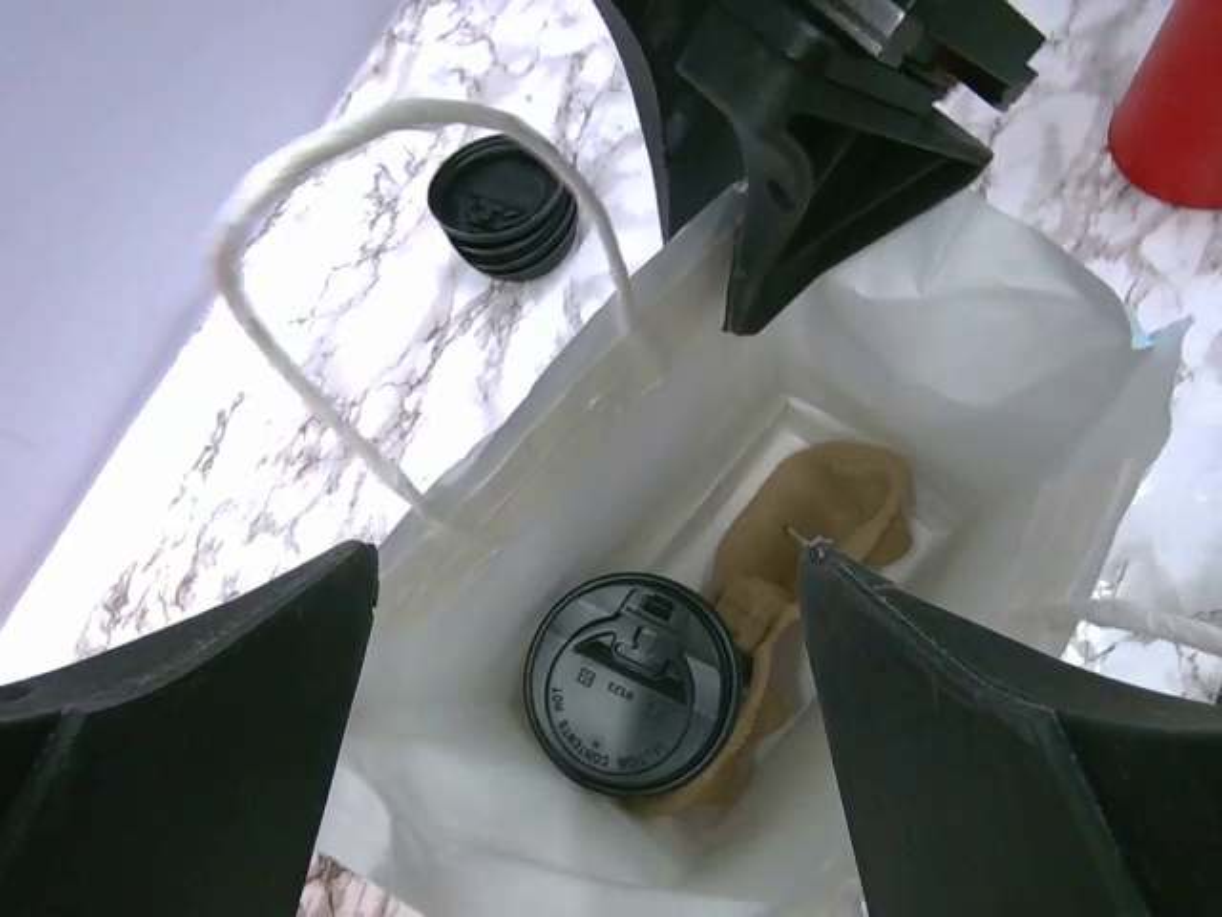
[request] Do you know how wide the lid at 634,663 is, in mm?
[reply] 86
